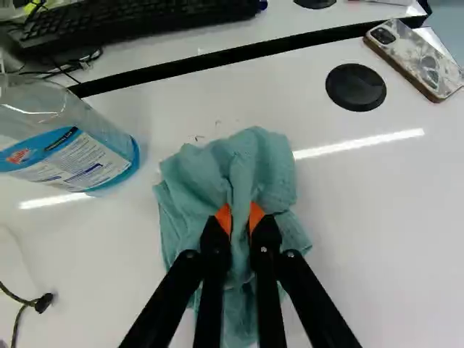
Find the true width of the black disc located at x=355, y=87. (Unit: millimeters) About 91mm.
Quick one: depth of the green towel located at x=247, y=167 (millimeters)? About 151mm.
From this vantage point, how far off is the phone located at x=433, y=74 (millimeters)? About 253mm.
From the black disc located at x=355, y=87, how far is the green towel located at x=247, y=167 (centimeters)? About 24.3cm.
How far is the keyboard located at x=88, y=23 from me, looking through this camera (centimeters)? About 28.7cm.
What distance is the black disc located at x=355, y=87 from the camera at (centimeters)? About 26.3cm.
